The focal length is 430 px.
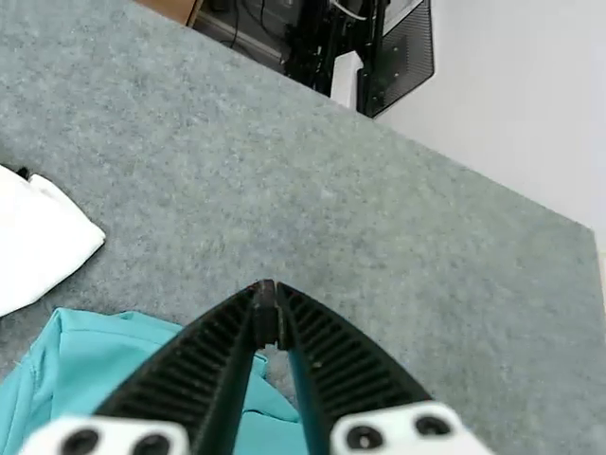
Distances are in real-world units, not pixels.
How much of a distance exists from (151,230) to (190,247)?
0.109 ft

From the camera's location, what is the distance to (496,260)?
499mm

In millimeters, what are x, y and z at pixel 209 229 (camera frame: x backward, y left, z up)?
(-359, 68, -7)

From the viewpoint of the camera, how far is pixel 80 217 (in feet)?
1.037

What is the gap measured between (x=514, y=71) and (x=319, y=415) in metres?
0.869

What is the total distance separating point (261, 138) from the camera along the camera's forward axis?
0.411 m

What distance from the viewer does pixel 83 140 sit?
34.1 centimetres

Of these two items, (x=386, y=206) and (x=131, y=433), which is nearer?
(x=131, y=433)

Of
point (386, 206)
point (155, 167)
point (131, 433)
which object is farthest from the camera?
point (386, 206)

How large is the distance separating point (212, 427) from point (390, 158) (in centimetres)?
42.6

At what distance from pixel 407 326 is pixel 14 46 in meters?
0.418

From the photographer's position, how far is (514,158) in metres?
0.757

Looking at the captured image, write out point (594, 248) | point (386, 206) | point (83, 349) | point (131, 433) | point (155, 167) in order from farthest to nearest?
point (594, 248)
point (386, 206)
point (155, 167)
point (83, 349)
point (131, 433)

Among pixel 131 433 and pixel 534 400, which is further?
pixel 534 400

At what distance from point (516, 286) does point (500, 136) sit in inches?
15.42

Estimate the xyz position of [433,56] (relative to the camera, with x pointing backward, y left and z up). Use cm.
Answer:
(-97.8, -32.0, 37.4)

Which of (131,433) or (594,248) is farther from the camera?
(594,248)

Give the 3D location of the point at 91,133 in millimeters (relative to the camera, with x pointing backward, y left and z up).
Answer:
(-345, 160, 71)

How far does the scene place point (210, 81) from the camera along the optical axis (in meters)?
0.407

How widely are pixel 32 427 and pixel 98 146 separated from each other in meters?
0.202

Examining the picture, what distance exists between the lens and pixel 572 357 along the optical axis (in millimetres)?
498

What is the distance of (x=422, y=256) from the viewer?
45.2cm

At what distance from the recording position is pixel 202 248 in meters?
0.351
